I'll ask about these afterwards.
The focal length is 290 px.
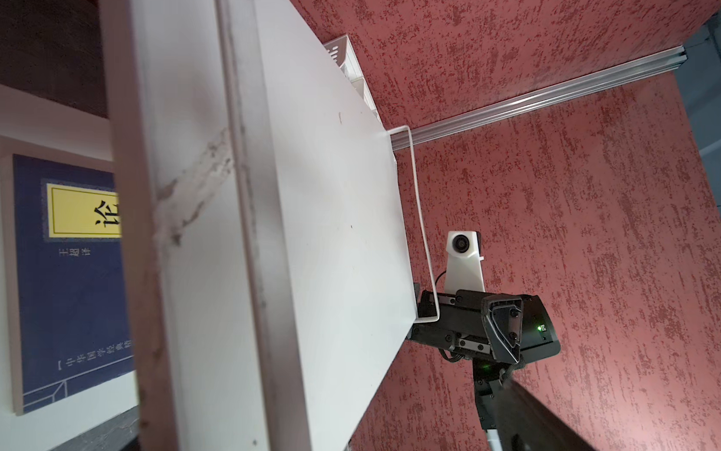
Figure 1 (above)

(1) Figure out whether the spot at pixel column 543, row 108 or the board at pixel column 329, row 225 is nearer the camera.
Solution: Pretty sure it's the board at pixel column 329, row 225.
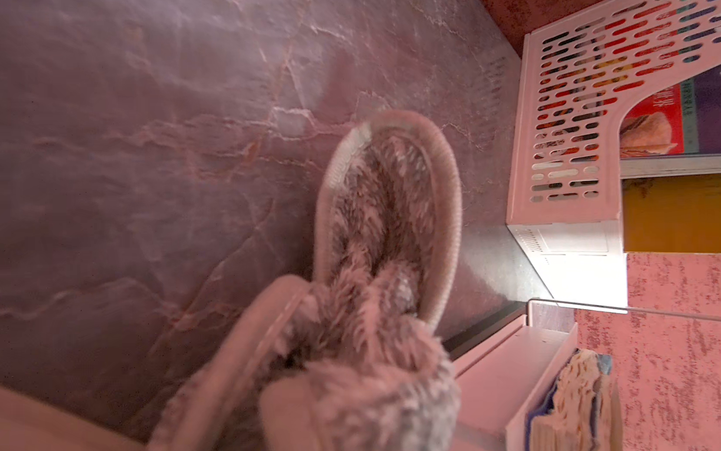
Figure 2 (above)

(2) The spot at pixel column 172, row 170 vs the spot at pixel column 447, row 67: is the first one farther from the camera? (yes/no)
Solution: no
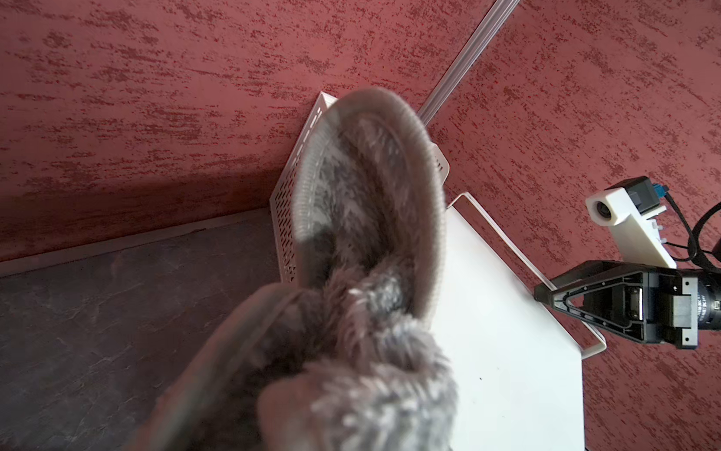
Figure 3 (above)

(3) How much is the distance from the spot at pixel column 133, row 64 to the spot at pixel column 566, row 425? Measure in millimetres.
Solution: About 517 mm.
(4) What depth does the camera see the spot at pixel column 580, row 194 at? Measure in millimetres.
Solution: 691 mm or so.
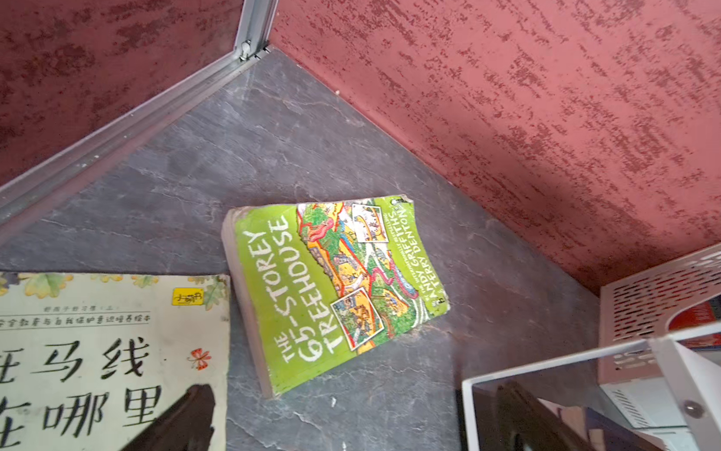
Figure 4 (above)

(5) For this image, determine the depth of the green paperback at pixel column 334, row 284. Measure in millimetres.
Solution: It's about 245 mm away.
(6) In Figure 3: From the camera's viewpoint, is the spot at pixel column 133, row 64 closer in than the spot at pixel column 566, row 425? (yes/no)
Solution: no
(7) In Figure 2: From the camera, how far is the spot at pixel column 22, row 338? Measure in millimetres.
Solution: 59 mm.
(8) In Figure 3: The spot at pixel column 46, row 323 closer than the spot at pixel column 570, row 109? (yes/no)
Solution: yes
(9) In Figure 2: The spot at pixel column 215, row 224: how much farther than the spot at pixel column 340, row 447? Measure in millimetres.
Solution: It's 44 mm deeper.
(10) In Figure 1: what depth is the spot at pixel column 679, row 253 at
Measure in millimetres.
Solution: Somewhere near 666 mm.
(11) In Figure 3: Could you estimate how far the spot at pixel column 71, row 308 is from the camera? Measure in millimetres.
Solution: Roughly 376 mm from the viewpoint.
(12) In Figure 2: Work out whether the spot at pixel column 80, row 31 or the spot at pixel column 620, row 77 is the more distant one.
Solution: Looks like the spot at pixel column 620, row 77.
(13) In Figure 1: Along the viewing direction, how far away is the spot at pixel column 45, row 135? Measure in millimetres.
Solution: It's 180 mm away.
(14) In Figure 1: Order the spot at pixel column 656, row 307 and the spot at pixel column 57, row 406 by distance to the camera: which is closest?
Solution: The spot at pixel column 57, row 406.
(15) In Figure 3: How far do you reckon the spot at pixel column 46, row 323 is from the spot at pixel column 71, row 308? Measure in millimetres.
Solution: Looks like 27 mm.
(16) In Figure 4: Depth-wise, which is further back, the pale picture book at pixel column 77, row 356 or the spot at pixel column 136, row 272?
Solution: That would be the spot at pixel column 136, row 272.
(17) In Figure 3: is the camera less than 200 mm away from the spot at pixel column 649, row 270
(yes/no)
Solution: no
